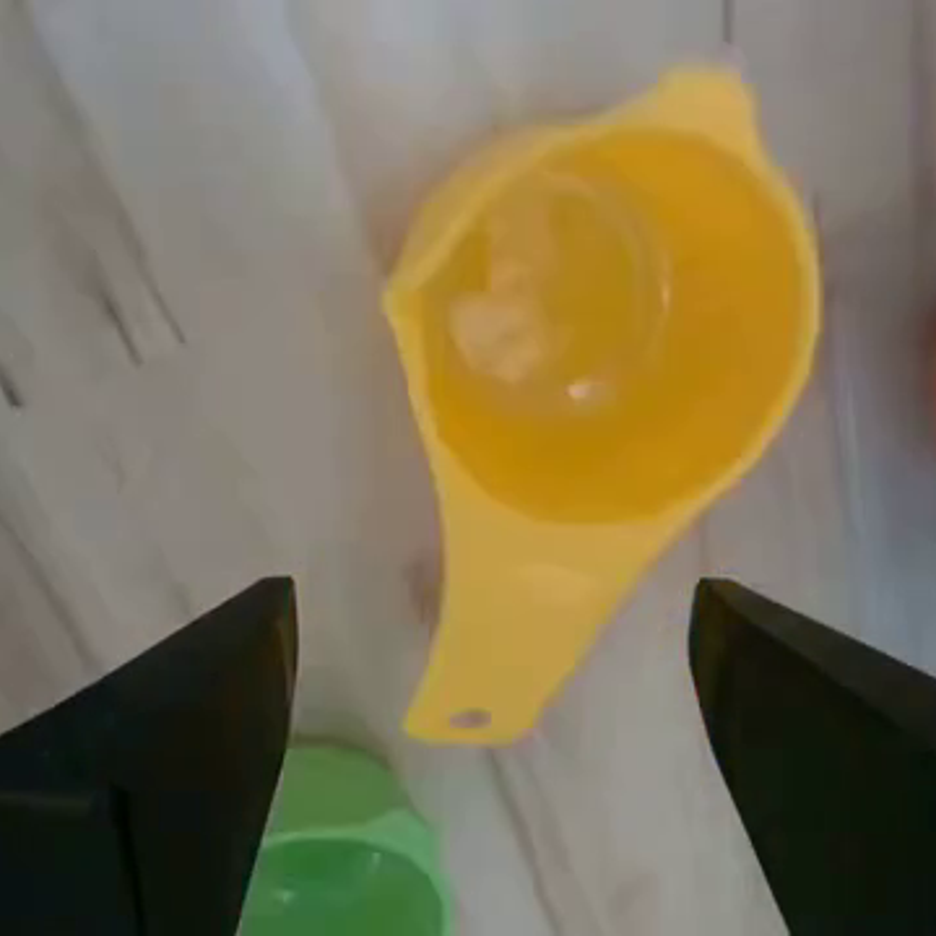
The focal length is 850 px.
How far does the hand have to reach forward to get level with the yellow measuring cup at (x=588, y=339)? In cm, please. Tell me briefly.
Around 8.6 centimetres to go.
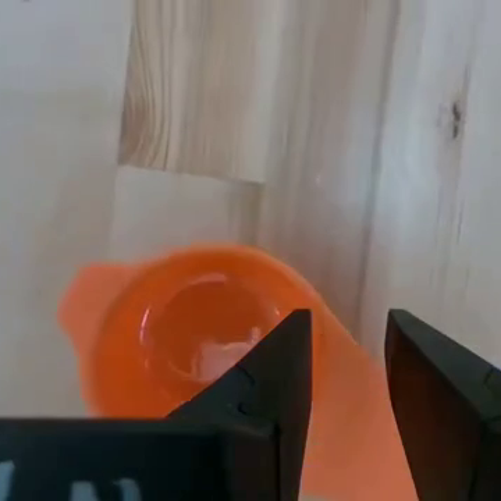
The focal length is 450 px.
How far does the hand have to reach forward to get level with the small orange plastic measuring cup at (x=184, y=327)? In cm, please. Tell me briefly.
Around 2.2 centimetres to go.
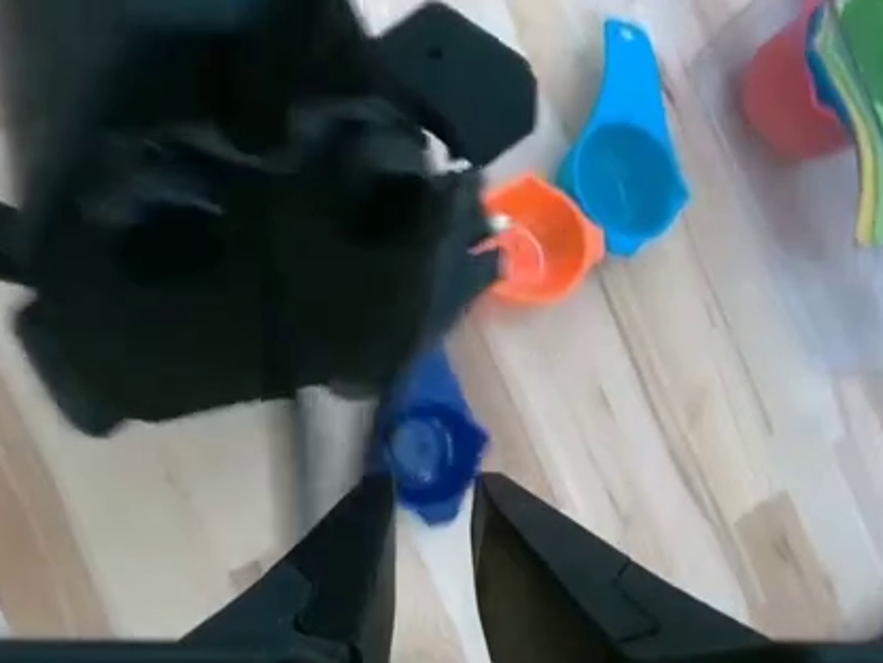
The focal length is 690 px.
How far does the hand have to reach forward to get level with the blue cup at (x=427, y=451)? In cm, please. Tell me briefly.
Around 20.5 centimetres to go.
